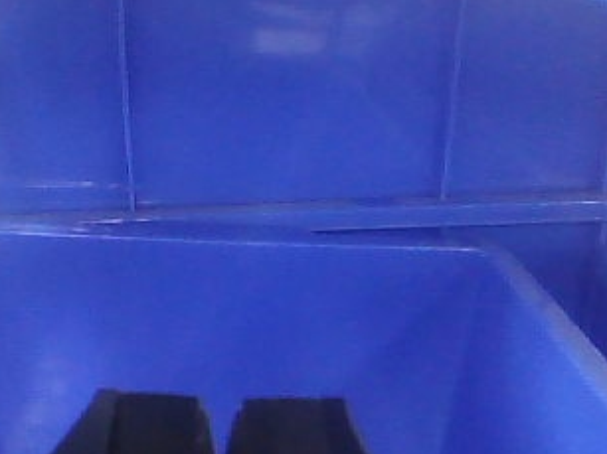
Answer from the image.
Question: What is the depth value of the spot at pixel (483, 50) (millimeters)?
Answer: roughly 568 millimeters

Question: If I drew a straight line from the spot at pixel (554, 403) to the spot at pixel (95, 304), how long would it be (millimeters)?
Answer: roughly 251 millimeters

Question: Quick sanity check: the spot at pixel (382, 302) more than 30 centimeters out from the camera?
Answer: yes

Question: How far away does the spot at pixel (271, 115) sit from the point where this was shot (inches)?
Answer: roughly 22 inches

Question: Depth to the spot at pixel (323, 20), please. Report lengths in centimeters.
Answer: roughly 55 centimeters

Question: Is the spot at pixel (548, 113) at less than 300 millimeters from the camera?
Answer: no

